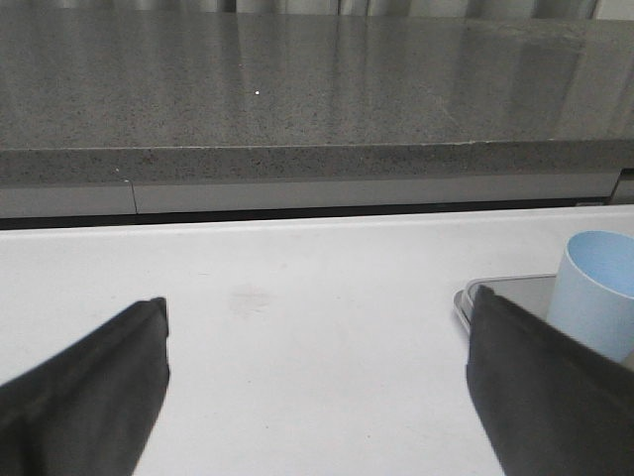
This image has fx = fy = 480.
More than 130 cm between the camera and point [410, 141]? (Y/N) N
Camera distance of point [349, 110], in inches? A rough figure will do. around 24 in
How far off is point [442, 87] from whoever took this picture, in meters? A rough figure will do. around 0.69 m
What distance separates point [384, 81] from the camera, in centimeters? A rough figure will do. around 70 cm
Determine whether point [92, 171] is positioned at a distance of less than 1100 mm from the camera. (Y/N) Y
